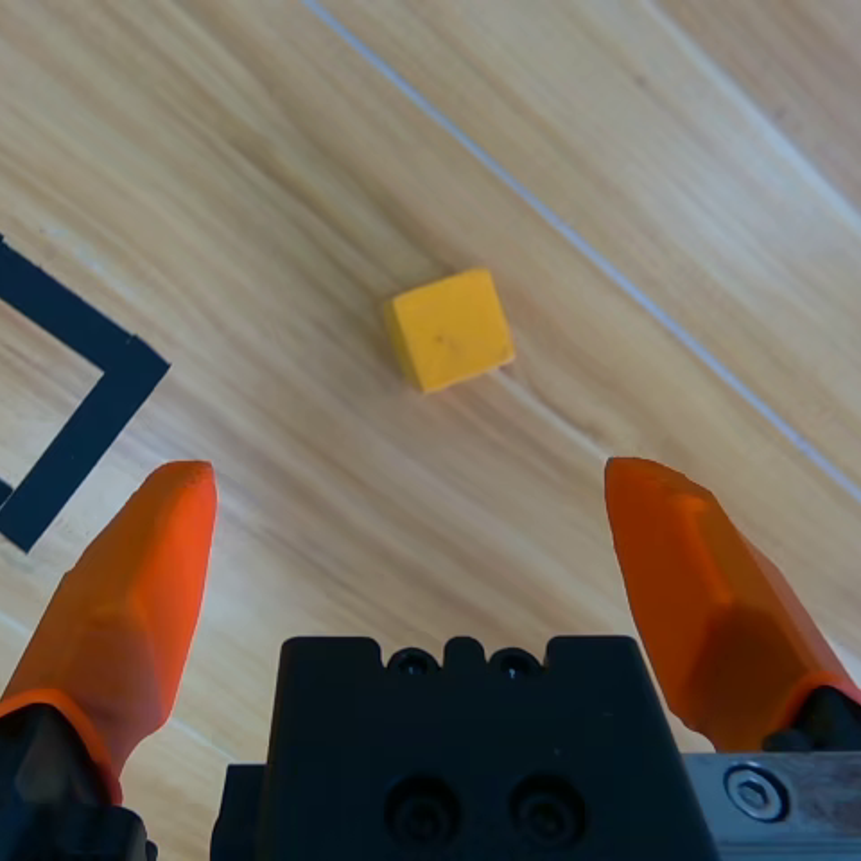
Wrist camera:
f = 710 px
estimated width of the yellow cube at (449, 330) = 0.044 meters
